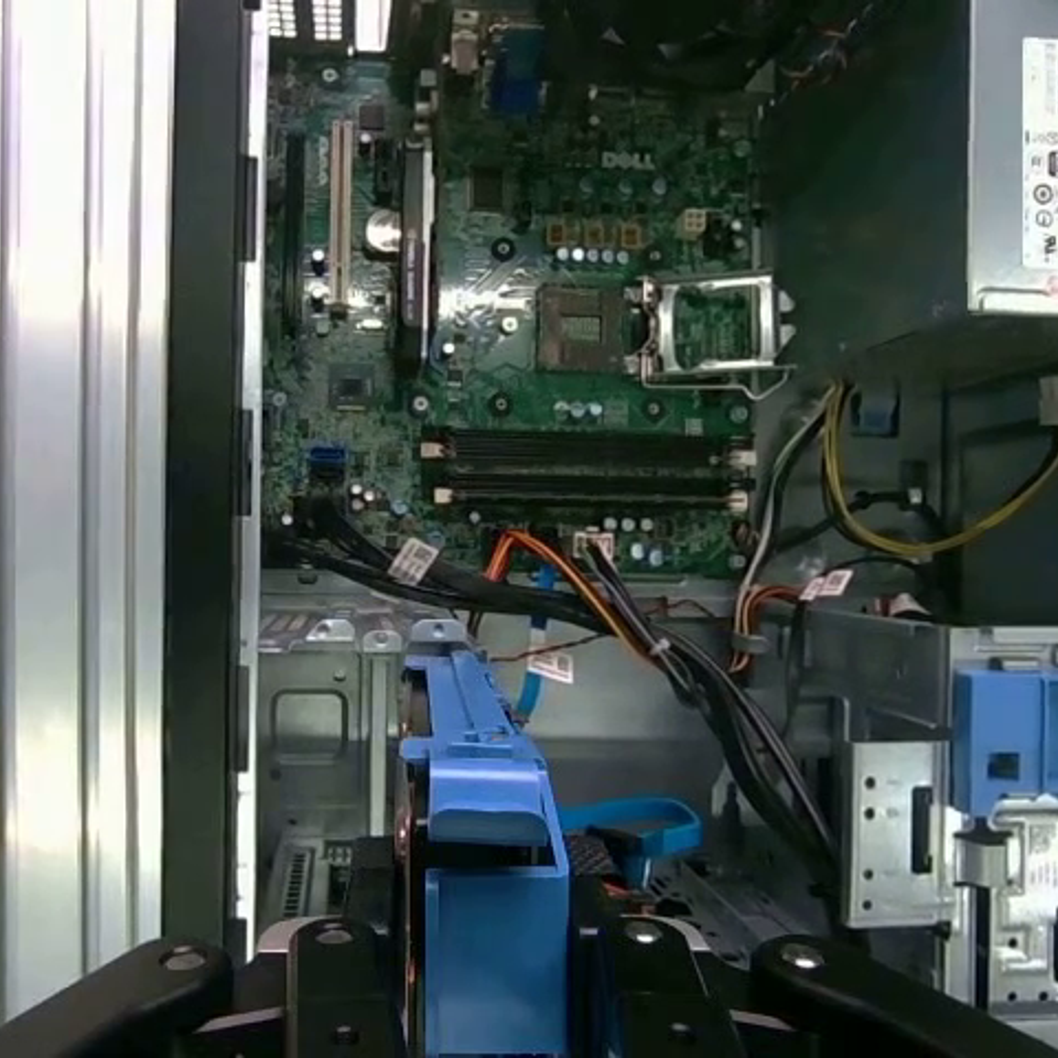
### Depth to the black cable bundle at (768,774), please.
about 32.8 centimetres

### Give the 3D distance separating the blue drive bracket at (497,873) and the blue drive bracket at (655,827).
about 14.8 centimetres

